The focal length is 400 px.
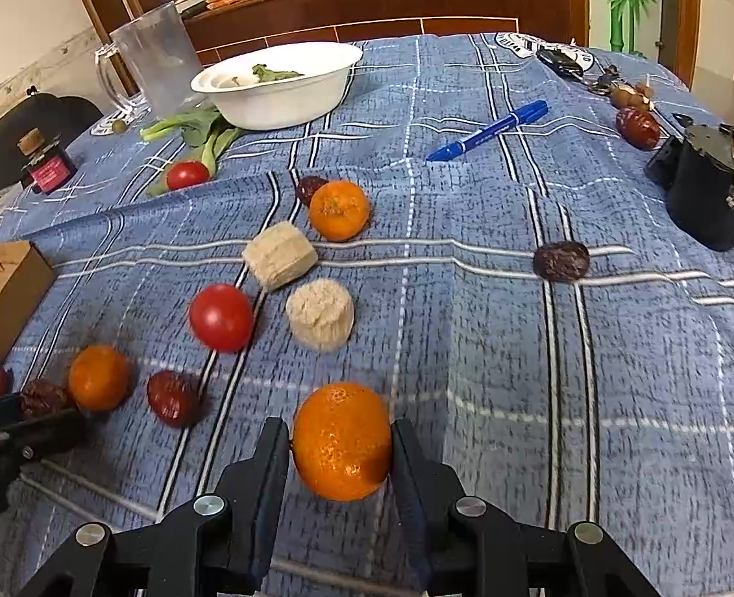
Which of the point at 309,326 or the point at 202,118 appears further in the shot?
the point at 202,118

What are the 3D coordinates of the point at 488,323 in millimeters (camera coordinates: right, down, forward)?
(52, 10, 165)

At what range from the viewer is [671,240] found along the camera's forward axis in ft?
0.57

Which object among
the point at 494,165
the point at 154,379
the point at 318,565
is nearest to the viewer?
the point at 318,565

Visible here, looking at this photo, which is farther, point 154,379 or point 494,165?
point 494,165

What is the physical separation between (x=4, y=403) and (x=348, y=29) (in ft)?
3.00

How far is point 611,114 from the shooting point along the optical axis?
0.27 meters

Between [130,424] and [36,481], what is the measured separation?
0.249 feet

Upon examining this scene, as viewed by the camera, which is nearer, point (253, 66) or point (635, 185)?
point (635, 185)

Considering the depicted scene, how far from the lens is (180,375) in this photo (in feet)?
0.52

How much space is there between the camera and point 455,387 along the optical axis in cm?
14.7

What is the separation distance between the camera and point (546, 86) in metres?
0.30

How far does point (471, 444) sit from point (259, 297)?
4.88 inches

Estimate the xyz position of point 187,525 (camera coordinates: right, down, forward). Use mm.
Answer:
(-34, 43, 61)

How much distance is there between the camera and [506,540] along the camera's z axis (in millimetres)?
61

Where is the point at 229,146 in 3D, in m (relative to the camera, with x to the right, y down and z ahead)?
(-0.119, -0.137, 0.321)

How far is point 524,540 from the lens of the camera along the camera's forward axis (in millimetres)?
65

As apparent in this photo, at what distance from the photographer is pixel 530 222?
19.6cm

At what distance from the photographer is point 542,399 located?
0.14m

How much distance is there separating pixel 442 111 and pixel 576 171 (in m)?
0.12

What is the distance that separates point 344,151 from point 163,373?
7.79 inches

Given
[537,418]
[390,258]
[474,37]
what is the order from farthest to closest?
1. [474,37]
2. [390,258]
3. [537,418]

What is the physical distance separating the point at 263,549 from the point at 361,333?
0.12 m
